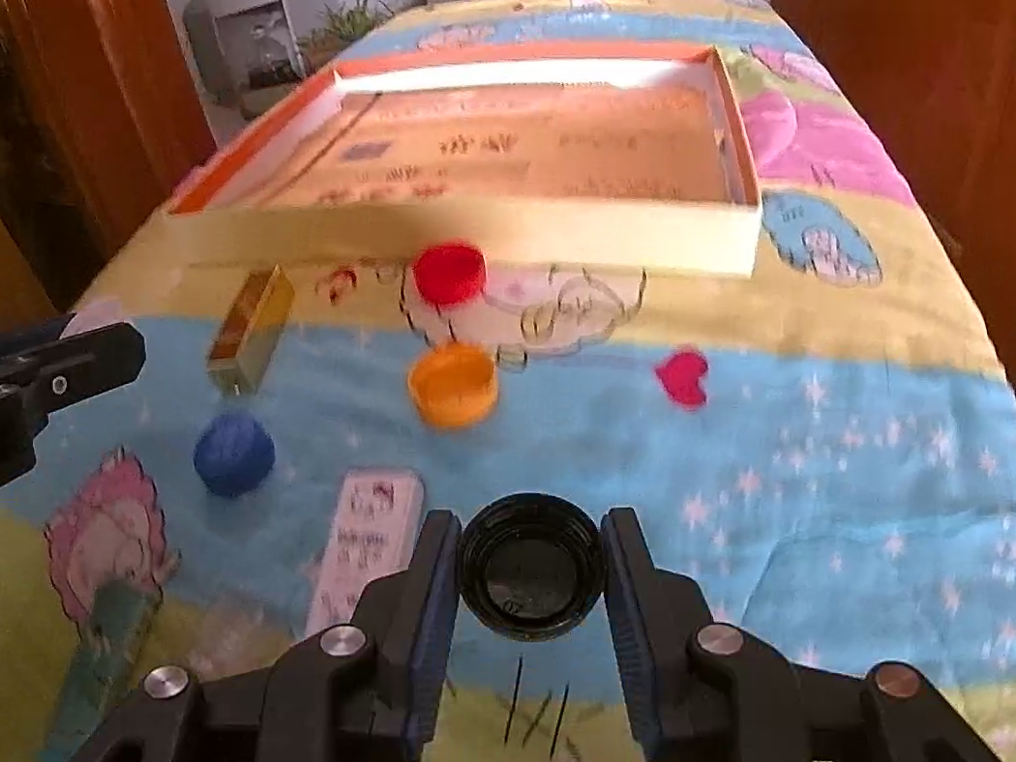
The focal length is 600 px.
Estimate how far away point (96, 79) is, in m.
0.29
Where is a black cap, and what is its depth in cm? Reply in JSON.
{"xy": [531, 567], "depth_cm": 11.3}
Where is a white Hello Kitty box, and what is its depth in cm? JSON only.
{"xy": [367, 541], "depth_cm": 16.3}
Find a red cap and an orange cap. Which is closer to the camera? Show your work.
Red cap: at (449, 272), depth ≈ 24.6 cm
Orange cap: at (454, 383), depth ≈ 20.4 cm
Comparison: 20.4 < 24.6
Answer: orange cap
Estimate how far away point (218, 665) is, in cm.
13.0
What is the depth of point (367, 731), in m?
0.06
